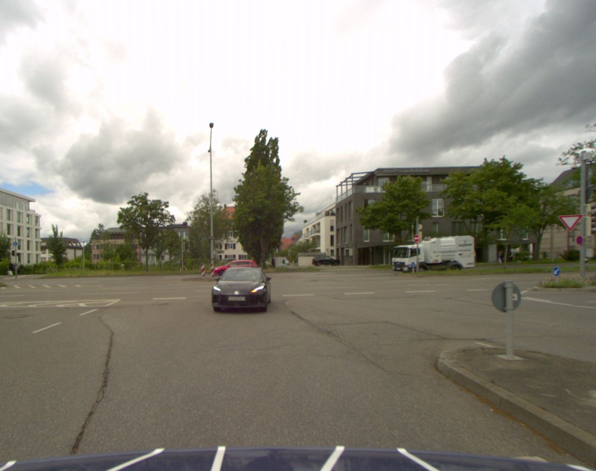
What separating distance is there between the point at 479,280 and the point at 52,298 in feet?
75.2

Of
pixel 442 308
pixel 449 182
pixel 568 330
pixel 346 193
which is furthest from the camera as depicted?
pixel 346 193

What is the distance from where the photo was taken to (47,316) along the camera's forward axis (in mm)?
10515

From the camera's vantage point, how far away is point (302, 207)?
40096 mm

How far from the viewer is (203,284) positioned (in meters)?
23.9

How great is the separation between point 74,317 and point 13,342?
3.72 metres

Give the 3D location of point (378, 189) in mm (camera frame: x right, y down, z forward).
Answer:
(10646, -6364, 54666)

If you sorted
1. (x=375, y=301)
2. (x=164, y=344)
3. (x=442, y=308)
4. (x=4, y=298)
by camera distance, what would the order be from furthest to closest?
(x=4, y=298), (x=375, y=301), (x=442, y=308), (x=164, y=344)

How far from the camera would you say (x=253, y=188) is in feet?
125

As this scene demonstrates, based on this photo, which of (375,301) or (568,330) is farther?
(375,301)

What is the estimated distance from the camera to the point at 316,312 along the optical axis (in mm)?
10452

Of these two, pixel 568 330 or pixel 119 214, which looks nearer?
pixel 568 330

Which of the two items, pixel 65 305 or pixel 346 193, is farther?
pixel 346 193

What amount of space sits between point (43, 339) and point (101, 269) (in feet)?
123

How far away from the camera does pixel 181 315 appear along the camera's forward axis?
10.9 meters

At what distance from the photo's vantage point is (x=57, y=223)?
43759 mm

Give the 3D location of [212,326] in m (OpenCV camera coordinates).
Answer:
(-2.33, 2.43, 8.97)

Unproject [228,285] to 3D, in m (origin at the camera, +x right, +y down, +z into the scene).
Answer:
(-2.37, 1.66, 11.48)

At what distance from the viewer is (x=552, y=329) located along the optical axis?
813 centimetres

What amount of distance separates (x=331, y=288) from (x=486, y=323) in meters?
9.70

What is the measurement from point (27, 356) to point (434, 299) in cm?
1273

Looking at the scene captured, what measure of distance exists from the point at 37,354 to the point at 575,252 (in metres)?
55.9

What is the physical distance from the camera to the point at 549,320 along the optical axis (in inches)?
364
